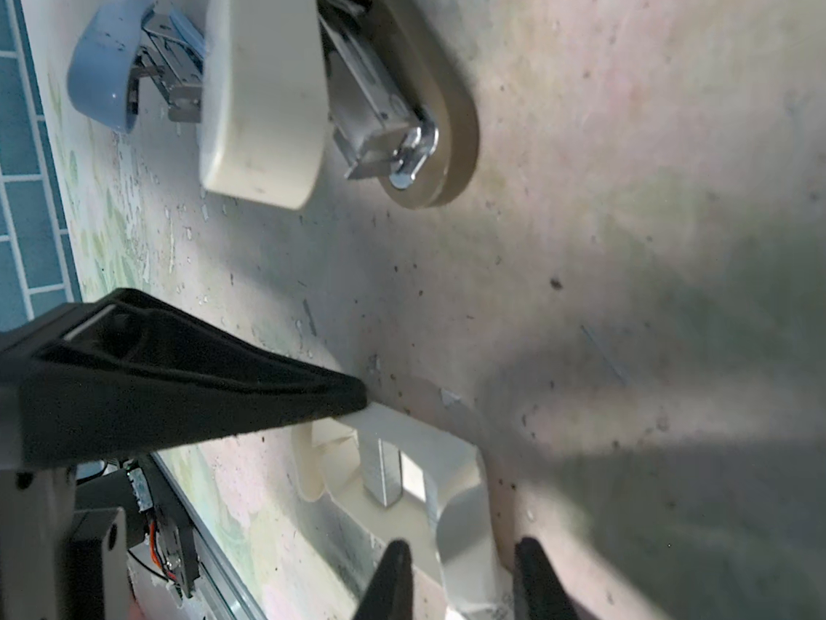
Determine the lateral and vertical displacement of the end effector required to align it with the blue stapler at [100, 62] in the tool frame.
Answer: It's 112 mm to the left and 76 mm up in the gripper's frame.
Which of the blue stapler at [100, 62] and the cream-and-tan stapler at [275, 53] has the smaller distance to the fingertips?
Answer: Closer one's the cream-and-tan stapler.
